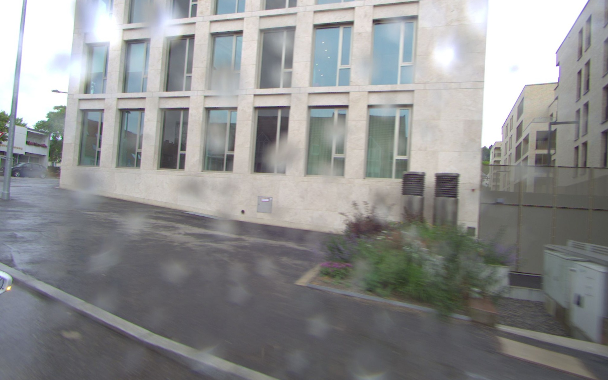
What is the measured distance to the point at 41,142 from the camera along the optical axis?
50.5m

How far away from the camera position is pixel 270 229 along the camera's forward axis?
12713 mm

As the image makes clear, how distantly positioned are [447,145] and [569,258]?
6870 mm

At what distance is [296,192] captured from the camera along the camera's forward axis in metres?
14.5

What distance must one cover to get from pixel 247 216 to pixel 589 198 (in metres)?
13.7

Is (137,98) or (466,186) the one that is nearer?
(466,186)

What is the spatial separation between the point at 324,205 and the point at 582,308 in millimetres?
9669

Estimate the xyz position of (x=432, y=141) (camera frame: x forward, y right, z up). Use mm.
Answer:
(13050, 5310, 2297)

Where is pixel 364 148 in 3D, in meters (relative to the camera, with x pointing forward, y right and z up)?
(13.72, 2.61, 2.09)

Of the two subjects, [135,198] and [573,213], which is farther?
[135,198]

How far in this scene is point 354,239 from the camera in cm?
631

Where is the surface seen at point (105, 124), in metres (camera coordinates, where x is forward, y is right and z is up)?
(17.46, -11.17, 3.99)

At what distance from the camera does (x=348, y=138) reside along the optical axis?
549 inches

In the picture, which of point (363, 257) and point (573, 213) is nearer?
point (363, 257)

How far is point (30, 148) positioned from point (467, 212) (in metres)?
60.7

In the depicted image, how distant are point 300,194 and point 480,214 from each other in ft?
24.6

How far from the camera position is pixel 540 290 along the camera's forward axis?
29.6 feet

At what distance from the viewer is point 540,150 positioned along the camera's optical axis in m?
40.2

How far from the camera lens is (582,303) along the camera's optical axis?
533 centimetres

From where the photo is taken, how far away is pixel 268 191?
48.5ft

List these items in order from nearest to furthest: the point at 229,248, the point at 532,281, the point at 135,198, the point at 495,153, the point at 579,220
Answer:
1. the point at 532,281
2. the point at 579,220
3. the point at 229,248
4. the point at 135,198
5. the point at 495,153

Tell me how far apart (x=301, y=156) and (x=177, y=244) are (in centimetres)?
766

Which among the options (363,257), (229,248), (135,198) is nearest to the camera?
(363,257)
